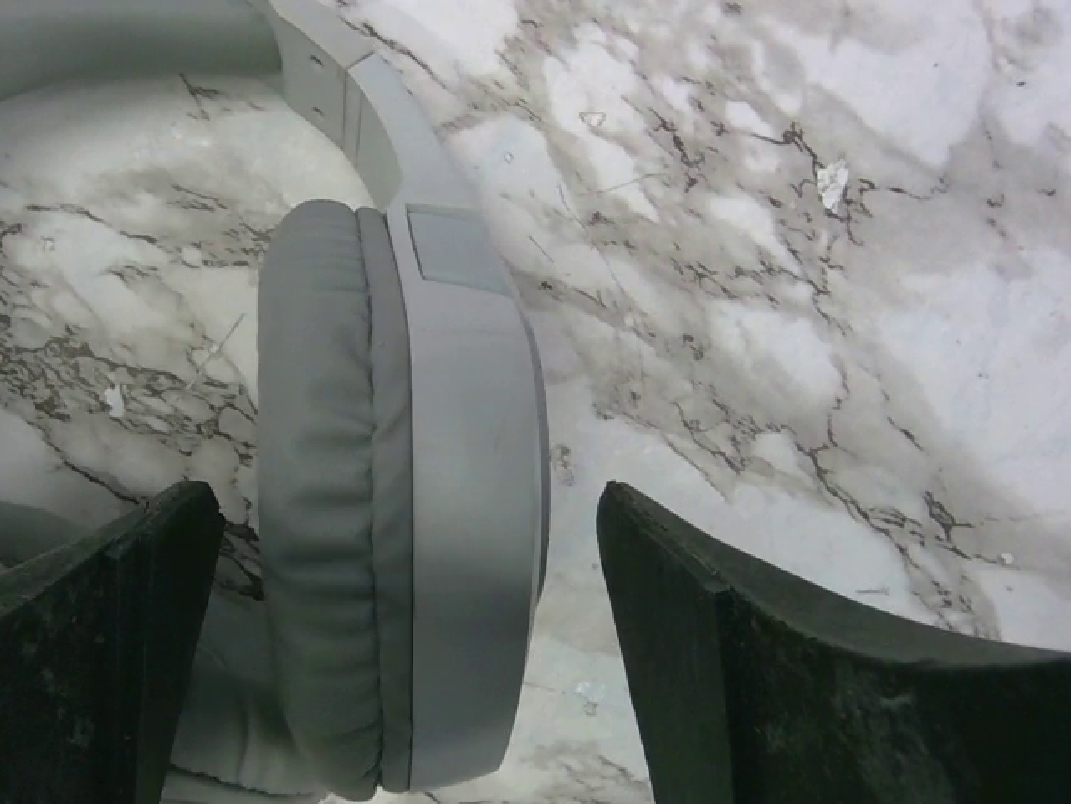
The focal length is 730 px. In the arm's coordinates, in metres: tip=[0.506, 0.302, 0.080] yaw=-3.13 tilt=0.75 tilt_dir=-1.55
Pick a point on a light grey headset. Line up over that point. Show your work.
Light grey headset: pixel (404, 489)
Where the gripper would land: (405, 499)
Error right in the picture ~ 0.002 m
Error up in the picture ~ 0.011 m
Picture right, in the arm's axes = (cos(yaw), sin(yaw)) = (cos(-3.13), sin(-3.13)) = (-1.000, -0.012)
Picture up, in the arm's axes = (-sin(yaw), cos(yaw)) = (0.012, -1.000)
Move = error right * picture right + error up * picture up = 0.002 * (-1.000, -0.012) + 0.011 * (0.012, -1.000) = (-0.002, -0.011) m
Target = tip + move = (0.506, 0.302) + (-0.002, -0.011) = (0.504, 0.291) m
Length of the move = sqrt((-0.002)**2 + (-0.011)**2) = 0.011 m
Already lined up (within 0.02 m)? 0.011 < 0.02, so yes
